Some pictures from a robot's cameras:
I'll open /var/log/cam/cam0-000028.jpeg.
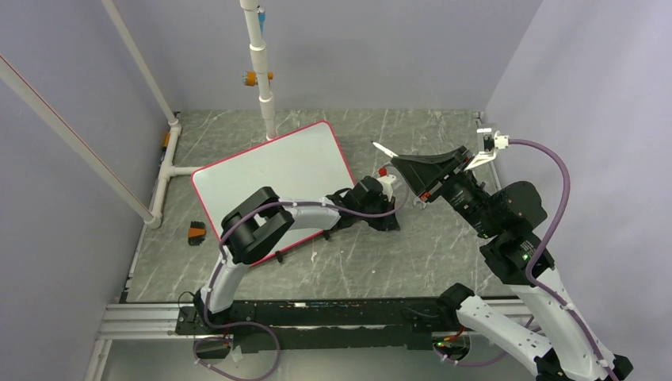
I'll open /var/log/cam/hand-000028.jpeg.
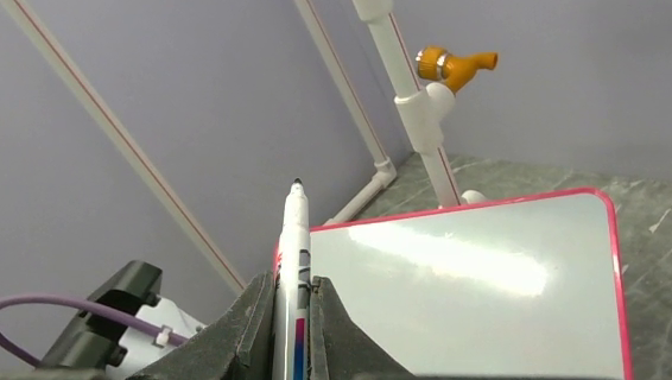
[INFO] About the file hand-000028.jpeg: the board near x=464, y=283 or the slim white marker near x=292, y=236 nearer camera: slim white marker
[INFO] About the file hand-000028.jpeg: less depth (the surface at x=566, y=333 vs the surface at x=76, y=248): surface at x=566, y=333
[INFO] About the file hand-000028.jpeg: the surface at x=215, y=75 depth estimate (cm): 83.3
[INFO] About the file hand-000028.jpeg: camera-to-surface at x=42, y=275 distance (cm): 72.2
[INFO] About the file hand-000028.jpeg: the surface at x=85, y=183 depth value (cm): 73.5
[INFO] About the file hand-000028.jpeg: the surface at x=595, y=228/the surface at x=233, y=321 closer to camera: surface at x=233, y=321
